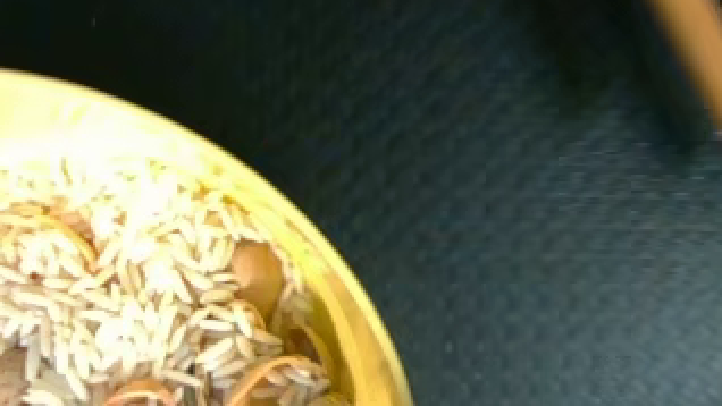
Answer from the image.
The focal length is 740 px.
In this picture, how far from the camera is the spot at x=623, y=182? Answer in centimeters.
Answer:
15.1 centimeters
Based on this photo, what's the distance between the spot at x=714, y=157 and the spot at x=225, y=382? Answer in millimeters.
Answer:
109 millimeters
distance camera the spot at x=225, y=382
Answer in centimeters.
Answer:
13.7 centimeters
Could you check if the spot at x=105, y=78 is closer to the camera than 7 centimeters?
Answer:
No
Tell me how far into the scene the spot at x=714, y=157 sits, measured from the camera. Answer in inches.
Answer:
5.9 inches
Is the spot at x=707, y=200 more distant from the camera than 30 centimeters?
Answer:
No
